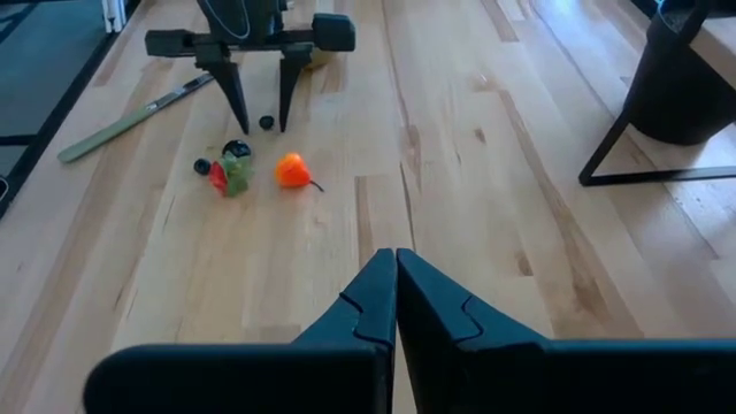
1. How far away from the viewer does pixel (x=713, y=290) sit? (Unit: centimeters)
26.9cm or so.
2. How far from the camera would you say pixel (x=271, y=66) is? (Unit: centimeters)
45.8cm.
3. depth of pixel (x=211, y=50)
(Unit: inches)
Somewhere near 13.0in.
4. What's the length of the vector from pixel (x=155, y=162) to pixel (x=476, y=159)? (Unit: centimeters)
Looks like 31.1cm.
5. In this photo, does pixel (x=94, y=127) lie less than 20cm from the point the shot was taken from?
no
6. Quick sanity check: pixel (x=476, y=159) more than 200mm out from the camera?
yes
